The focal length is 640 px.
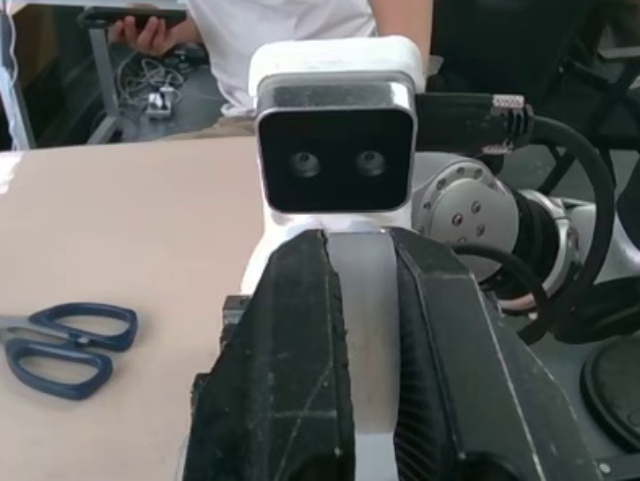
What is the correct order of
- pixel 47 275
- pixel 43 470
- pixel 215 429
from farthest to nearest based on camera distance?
pixel 47 275 > pixel 43 470 > pixel 215 429

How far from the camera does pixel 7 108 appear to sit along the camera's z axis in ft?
4.86

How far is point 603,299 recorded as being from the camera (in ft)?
1.09

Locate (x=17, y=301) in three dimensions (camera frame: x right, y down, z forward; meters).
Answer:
(-0.219, 0.044, 0.459)

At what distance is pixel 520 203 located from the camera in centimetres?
30.4

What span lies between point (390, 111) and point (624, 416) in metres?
1.37

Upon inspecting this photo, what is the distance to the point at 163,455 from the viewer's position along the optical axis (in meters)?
0.36

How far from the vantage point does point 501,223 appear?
11.32 inches

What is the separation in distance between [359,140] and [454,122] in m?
0.05

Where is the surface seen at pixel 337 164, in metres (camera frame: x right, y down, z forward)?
(0.004, -0.019, 0.161)

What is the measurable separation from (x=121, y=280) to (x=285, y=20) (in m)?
0.64

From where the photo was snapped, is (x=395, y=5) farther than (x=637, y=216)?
Yes

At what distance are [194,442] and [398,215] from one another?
117 millimetres

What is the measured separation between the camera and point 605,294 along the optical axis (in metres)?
0.33

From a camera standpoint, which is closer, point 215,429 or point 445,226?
point 215,429

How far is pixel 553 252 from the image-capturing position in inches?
12.51

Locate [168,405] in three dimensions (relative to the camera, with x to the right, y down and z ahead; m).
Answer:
(-0.092, 0.099, 0.389)

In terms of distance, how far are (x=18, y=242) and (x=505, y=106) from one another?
44.4 centimetres

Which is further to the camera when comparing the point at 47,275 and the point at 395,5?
the point at 395,5

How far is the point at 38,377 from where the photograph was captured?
15.44 inches

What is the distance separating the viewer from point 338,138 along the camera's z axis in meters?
0.16

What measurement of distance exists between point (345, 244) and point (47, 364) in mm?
375

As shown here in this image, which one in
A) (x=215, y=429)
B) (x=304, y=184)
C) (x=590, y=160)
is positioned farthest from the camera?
(x=590, y=160)
